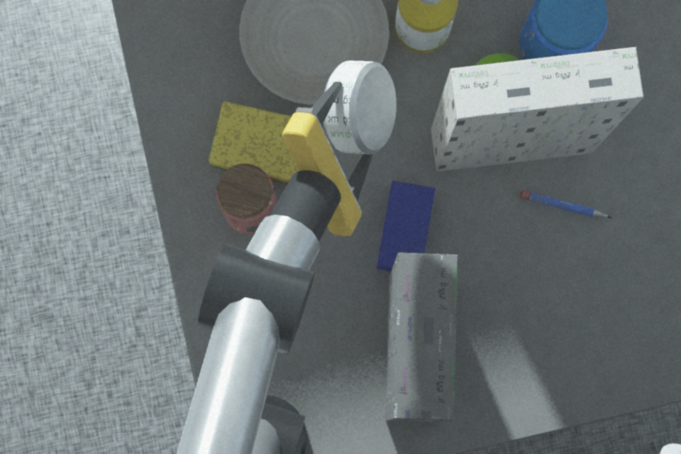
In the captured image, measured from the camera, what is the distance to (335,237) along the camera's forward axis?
170.2 centimetres

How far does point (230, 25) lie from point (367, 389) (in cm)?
45.6

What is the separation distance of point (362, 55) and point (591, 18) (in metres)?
0.27

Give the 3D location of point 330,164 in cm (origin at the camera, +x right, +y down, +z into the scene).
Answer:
(-0.8, -5.5, 130.3)

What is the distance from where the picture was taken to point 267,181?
5.175 feet

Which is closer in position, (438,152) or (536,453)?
(438,152)

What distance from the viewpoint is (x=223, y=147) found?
1690mm

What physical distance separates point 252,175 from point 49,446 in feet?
3.17

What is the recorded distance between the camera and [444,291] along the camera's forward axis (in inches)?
57.88

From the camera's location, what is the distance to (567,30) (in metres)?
1.60

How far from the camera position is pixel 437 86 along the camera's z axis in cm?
172.7

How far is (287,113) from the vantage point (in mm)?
1722

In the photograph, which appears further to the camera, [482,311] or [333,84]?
[482,311]

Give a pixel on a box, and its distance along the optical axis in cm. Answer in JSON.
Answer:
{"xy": [422, 338], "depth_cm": 146.3}

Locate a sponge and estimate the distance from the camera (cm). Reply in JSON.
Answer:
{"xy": [252, 141], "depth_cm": 169.1}

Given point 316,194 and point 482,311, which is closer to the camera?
point 316,194

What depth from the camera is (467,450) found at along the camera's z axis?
1.67 metres

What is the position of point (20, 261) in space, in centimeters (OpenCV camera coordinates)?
(-52.3, 5.6, 240.9)

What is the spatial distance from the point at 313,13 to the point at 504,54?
23.2 cm
